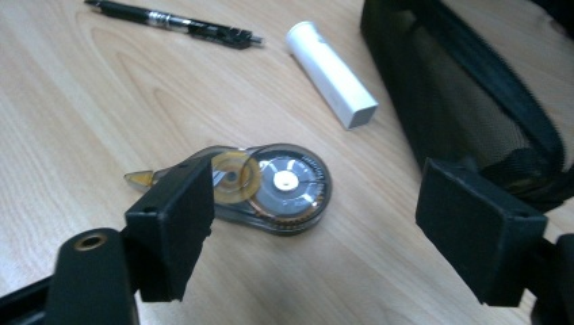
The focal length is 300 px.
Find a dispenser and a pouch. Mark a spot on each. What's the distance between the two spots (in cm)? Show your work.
Dispenser: at (271, 186), depth ≈ 14.3 cm
Pouch: at (467, 95), depth ≈ 13.4 cm
Offset across the image ≈ 9.9 cm
Depth offset = 14.3 - 13.4 = 0.9 cm
Total distance = √(offset across the image² + depth offset²) = √(9.9² + 0.9²) = 9.9 cm
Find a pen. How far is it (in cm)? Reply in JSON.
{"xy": [176, 23], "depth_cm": 23.2}
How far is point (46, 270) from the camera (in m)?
0.127
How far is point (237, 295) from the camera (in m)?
0.128
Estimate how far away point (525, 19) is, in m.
0.325
